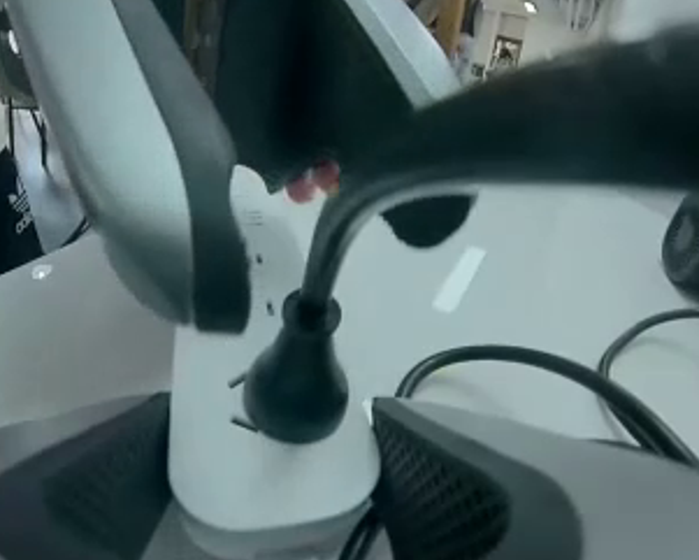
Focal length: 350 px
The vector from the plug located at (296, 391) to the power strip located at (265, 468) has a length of 20 mm.
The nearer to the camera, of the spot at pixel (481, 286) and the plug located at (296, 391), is the plug located at (296, 391).
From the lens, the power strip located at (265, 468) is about 76 mm away.
